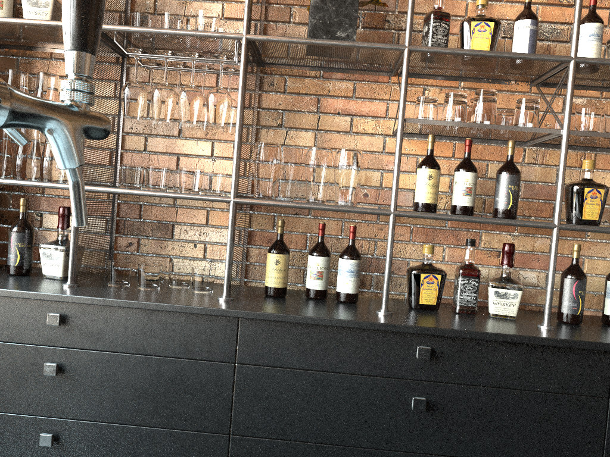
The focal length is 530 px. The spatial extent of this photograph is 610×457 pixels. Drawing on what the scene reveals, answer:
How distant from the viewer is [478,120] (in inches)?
75.3

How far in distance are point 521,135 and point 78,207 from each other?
211cm

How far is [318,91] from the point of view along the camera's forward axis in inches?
86.3

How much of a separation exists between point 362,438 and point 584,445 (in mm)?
722

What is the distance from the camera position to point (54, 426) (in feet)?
5.88

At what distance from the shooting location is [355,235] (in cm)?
221

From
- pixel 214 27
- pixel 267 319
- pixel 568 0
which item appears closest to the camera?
pixel 267 319

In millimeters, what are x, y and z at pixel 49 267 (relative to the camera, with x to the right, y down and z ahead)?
(-969, 148, 2002)

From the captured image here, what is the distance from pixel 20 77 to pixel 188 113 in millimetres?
693

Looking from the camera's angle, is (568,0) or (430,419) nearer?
(430,419)

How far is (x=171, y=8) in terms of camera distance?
221 cm

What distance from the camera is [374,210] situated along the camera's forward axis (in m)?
1.84

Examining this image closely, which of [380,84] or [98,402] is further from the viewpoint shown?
[380,84]

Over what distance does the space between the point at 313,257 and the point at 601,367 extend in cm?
104

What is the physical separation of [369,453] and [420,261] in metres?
0.81

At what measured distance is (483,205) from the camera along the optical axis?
7.23ft

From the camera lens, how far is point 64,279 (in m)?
2.00

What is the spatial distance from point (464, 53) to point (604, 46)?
0.78m

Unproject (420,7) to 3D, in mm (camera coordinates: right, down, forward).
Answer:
(473, -907, 2166)

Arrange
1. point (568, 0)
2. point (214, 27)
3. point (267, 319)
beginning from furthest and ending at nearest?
1. point (568, 0)
2. point (214, 27)
3. point (267, 319)

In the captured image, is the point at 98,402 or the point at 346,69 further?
the point at 346,69

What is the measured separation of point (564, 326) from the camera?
74.1 inches

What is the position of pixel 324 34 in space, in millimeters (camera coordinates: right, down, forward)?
(70, -684, 1864)
